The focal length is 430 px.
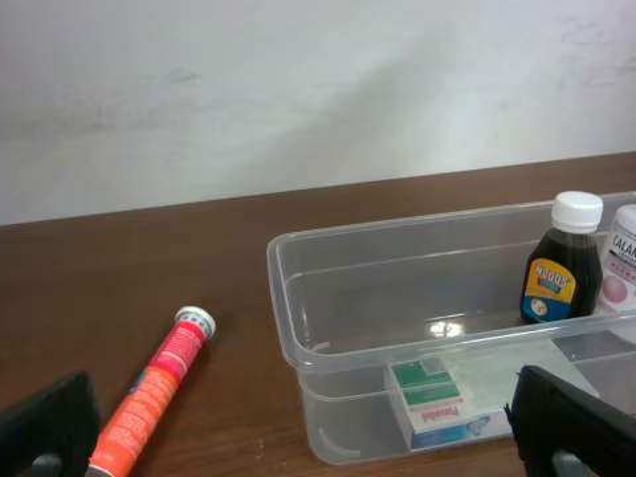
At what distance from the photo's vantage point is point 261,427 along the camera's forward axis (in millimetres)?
288

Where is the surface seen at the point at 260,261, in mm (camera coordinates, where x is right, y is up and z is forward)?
(-64, -26, 474)

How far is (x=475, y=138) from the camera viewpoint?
661mm

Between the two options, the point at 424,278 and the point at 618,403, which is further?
the point at 424,278

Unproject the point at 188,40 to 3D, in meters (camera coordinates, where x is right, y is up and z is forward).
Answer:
(-0.160, 0.246, 0.529)

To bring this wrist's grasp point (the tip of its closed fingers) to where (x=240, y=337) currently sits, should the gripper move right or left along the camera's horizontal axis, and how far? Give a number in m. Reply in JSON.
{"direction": "left", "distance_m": 0.063}

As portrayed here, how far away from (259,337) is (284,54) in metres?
0.37

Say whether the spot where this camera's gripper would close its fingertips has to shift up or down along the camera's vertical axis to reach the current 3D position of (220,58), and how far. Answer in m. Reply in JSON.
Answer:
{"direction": "up", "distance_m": 0.263}

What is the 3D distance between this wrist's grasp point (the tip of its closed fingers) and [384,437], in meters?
0.18

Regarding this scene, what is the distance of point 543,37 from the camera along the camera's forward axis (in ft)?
2.00

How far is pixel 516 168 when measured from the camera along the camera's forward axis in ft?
2.22

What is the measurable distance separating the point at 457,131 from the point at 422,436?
0.51 metres

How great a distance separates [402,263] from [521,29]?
0.46 meters

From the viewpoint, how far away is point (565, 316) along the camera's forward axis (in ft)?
1.07

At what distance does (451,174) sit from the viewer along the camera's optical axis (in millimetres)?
674

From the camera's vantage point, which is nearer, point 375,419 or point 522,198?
point 375,419

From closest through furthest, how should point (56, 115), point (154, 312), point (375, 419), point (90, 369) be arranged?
point (375, 419)
point (90, 369)
point (154, 312)
point (56, 115)

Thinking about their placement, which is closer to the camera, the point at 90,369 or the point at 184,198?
the point at 90,369

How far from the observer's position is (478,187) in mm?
622

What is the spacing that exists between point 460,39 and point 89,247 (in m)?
0.56

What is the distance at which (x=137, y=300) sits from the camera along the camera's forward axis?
419 millimetres

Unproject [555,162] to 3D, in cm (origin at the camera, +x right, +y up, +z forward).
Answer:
(38.4, 12.3, 69.9)

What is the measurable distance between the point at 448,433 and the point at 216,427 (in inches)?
5.94

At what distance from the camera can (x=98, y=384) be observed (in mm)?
326

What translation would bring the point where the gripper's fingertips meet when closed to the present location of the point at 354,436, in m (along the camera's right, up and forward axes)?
(0.024, -0.080, 0.153)

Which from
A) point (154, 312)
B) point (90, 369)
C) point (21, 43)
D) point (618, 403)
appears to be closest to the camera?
point (618, 403)

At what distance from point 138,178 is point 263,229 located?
0.20m
